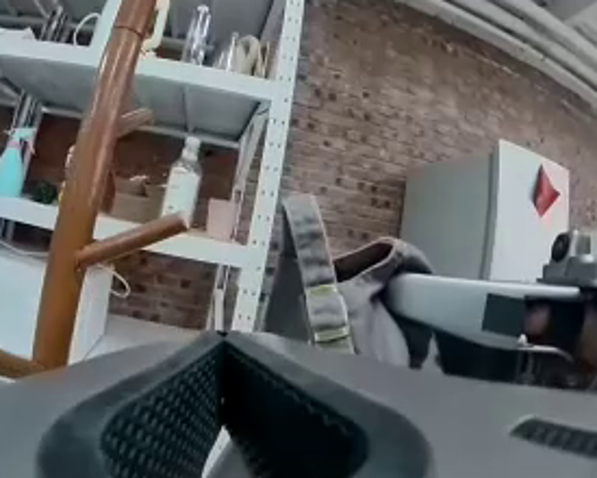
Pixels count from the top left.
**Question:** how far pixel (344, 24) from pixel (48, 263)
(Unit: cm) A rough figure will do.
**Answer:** Straight line: 180 cm.

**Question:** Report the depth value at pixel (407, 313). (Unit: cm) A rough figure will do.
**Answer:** Maybe 19 cm.

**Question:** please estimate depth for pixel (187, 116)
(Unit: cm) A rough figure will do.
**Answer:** Maybe 104 cm.

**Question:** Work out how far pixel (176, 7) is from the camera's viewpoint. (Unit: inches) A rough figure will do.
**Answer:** Roughly 38 in from the viewpoint.

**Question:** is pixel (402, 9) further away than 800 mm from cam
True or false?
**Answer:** True

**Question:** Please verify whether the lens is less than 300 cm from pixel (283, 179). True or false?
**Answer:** True

